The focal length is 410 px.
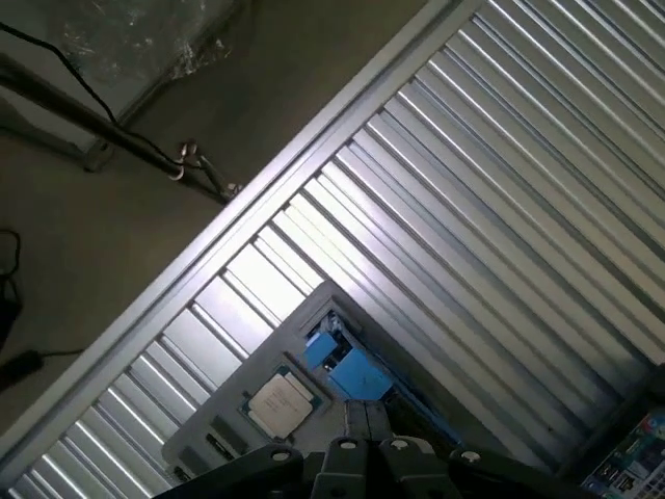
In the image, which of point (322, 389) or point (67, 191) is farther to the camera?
point (67, 191)

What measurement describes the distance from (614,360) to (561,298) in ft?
0.226

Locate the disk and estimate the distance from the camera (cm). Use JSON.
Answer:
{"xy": [347, 369], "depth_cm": 19.2}

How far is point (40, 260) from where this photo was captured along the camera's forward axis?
47.25 inches

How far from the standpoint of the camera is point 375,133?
1.195 ft

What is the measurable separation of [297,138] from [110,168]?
1074 mm

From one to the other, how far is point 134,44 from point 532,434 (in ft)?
3.961

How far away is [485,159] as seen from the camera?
35.9 centimetres

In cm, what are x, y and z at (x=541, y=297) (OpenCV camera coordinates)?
(18.2, 3.8, 35.1)

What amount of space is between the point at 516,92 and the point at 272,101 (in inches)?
37.51

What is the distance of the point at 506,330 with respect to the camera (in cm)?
35.1

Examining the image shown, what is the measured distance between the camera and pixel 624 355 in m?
0.348

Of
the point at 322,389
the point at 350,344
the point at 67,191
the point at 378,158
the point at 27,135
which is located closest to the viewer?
the point at 350,344

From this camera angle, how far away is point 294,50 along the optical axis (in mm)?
1213

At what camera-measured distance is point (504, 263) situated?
35.3 cm

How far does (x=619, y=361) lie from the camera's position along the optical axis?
348 millimetres

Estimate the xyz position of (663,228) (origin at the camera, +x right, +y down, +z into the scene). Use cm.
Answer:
(29.0, -2.3, 35.4)

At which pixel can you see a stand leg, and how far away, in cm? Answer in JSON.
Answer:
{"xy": [147, 151], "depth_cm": 42.6}

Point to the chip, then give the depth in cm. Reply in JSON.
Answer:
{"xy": [278, 402], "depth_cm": 32.7}

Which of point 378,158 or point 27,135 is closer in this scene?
point 378,158
